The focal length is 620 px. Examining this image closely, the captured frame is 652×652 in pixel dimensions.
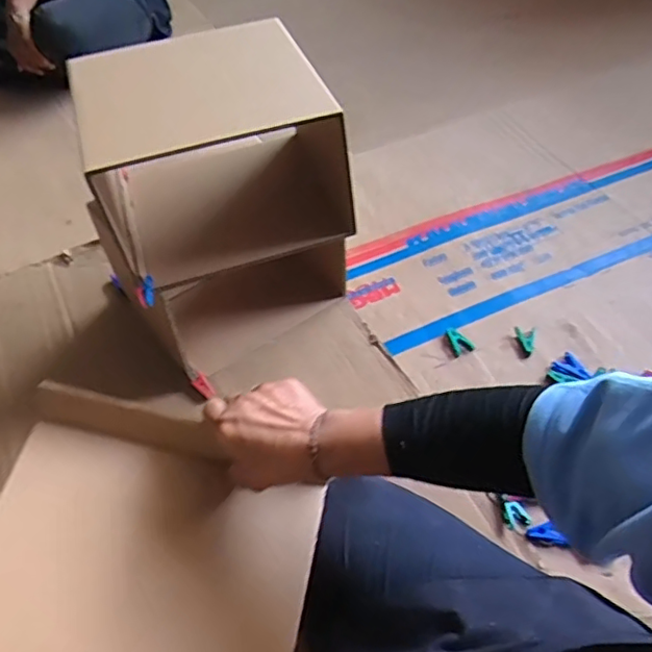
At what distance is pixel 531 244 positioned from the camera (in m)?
1.083

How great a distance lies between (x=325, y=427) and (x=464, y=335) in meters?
0.517

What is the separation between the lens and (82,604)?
47.7 centimetres

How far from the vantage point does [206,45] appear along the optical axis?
0.790m

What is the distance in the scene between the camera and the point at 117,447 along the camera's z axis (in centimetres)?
52.1

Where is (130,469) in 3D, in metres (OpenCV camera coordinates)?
(-0.161, 0.118, 0.510)

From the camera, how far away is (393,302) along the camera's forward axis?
100.1 cm

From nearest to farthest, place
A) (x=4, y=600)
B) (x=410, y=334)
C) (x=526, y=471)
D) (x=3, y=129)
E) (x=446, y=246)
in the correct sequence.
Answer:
1. (x=526, y=471)
2. (x=4, y=600)
3. (x=410, y=334)
4. (x=446, y=246)
5. (x=3, y=129)

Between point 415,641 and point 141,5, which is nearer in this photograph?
point 415,641

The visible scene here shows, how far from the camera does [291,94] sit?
0.761 m

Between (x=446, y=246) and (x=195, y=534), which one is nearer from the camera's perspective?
(x=195, y=534)

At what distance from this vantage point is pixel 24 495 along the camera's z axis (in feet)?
1.610

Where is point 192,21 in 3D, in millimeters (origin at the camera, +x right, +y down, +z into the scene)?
(-352, -801, 1630)

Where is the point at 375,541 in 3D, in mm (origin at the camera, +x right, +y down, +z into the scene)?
(47, 203, 585)

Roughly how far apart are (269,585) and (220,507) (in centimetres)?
7.4

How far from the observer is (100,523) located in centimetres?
49.4

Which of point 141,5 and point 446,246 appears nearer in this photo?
point 446,246

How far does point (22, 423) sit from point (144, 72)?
0.524 metres

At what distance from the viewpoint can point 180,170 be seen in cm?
87.1

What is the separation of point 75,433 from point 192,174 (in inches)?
18.31

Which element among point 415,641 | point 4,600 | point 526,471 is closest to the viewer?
point 526,471

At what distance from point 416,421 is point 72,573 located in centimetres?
29.1

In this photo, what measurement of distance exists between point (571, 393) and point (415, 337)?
0.548 m
